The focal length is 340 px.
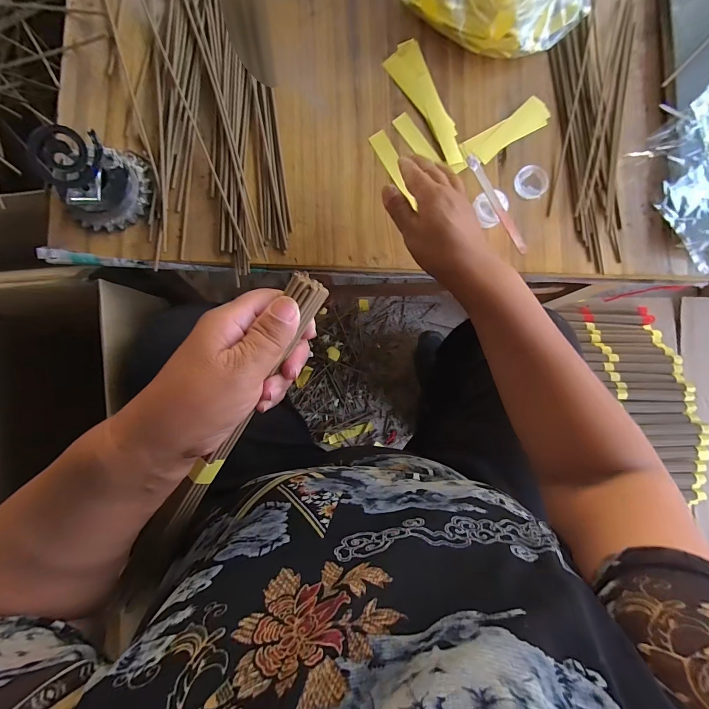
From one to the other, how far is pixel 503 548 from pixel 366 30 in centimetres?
54.3

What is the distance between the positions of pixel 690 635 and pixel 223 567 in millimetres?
228

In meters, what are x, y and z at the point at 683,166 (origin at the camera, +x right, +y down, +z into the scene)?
(0.377, -0.215, 0.390)

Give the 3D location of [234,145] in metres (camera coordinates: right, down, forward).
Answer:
(-0.130, -0.227, 0.369)

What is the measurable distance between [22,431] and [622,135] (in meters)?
1.020

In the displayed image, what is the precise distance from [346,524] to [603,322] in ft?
2.984

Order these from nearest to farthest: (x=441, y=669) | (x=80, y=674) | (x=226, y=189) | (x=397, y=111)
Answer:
(x=441, y=669) → (x=80, y=674) → (x=226, y=189) → (x=397, y=111)

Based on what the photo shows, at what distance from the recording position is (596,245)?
404mm

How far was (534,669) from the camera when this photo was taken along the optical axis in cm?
12.7

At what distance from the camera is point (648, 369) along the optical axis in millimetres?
726

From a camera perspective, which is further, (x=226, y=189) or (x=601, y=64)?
(x=601, y=64)

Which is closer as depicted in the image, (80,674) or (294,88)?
(80,674)

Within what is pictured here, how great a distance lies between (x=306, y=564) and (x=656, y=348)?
902mm

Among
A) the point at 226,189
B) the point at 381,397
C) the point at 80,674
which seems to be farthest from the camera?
the point at 381,397

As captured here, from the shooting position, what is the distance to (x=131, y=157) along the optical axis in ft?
1.187

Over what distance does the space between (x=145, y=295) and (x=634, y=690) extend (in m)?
0.531

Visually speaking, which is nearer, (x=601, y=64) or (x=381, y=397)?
(x=601, y=64)

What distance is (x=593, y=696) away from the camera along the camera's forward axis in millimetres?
128

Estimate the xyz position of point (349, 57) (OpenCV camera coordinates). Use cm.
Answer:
(-0.6, -34.9, 39.9)

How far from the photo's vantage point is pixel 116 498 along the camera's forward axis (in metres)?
0.188

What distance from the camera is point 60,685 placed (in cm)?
15.4

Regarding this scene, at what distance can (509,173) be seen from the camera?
0.406 metres

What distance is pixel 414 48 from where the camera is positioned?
0.404m
